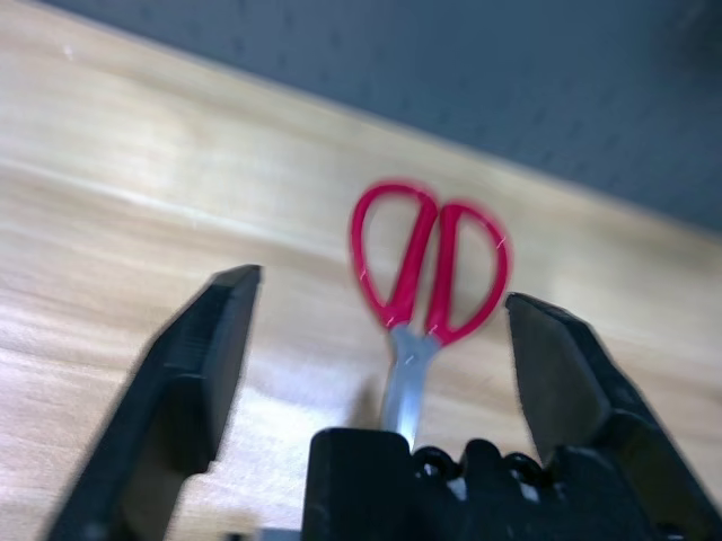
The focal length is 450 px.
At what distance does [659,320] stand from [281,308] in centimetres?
19.4

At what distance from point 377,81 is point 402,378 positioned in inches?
6.26

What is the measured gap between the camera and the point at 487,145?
27.4cm

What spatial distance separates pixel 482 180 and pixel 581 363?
0.185 metres

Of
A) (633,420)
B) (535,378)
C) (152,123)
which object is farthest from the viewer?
(152,123)

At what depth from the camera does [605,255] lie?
0.242 meters

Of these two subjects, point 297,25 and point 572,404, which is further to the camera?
point 297,25

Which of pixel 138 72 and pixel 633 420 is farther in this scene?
pixel 138 72

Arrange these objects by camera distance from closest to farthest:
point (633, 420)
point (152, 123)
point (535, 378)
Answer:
1. point (633, 420)
2. point (535, 378)
3. point (152, 123)

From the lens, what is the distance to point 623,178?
28.6 cm

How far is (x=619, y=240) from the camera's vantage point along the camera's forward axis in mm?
250

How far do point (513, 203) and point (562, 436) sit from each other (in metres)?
0.185

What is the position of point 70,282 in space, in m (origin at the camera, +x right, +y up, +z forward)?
(-0.115, -0.003, 0.179)

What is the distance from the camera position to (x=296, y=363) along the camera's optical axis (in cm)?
18.2

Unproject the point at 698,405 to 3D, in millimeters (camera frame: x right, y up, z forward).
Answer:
(164, -62, 209)

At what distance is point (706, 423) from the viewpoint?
205mm

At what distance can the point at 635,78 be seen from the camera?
226 mm

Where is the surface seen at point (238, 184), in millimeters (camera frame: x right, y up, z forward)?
(-57, 44, 217)

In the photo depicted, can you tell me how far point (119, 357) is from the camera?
16.9 cm

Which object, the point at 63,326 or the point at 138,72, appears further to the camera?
the point at 138,72

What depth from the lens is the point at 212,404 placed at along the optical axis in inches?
3.01

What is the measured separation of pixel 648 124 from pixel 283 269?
0.222 metres

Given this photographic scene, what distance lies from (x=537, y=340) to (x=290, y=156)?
0.556 ft
